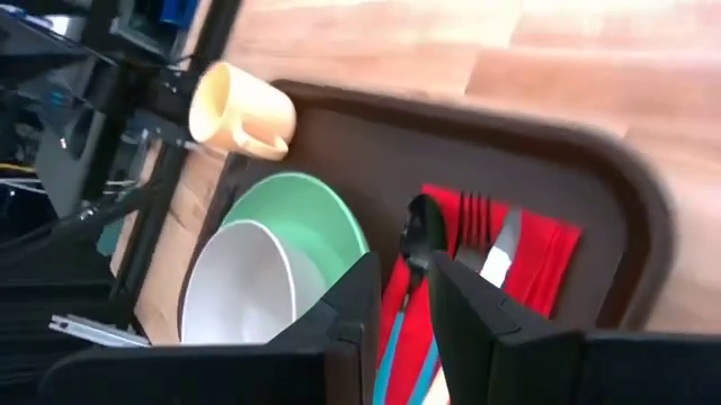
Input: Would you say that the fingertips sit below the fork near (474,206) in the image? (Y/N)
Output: Y
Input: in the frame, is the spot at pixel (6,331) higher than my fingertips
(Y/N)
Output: N
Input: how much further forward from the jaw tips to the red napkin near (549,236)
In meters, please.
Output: 0.107
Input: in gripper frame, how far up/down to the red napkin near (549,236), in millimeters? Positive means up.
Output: -43
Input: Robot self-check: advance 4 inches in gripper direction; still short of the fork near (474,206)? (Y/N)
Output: Y
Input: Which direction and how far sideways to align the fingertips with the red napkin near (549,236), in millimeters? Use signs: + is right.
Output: 101
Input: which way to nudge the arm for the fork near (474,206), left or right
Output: right
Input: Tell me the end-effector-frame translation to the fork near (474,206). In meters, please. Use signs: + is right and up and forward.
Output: 0.066, -0.038, 0.148
